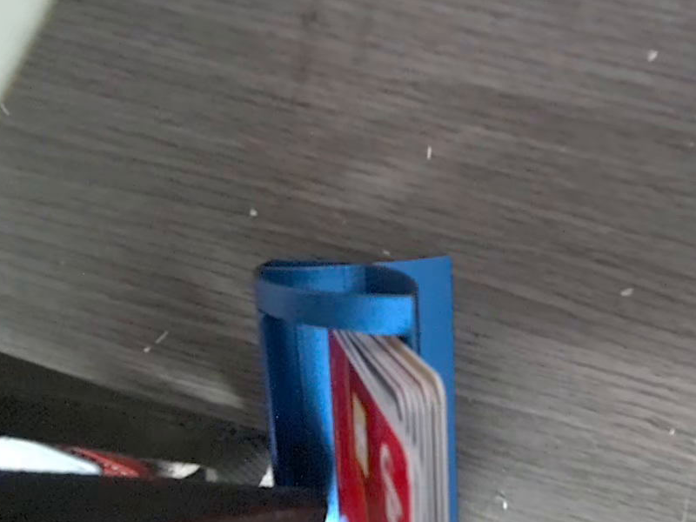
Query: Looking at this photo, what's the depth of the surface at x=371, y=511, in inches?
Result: 4.0
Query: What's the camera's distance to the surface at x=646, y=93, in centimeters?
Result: 11.9
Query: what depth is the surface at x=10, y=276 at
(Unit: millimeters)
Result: 170
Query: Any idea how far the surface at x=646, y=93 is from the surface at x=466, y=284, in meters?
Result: 0.054
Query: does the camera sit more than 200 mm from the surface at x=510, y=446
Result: no
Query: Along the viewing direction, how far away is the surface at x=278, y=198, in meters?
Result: 0.145
